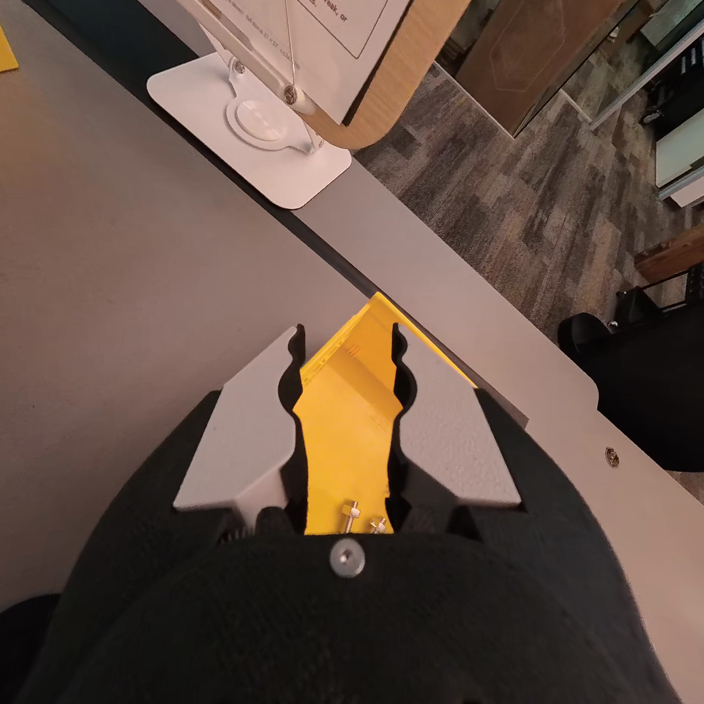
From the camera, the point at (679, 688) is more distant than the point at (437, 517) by 36.2cm.
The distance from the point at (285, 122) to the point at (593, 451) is 70.2cm.
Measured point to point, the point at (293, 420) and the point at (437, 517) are 4.3cm apart.
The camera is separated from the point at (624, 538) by 46.7cm.
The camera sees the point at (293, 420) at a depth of 8.2cm.
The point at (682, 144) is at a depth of 290.8cm.
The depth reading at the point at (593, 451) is 50.0cm.
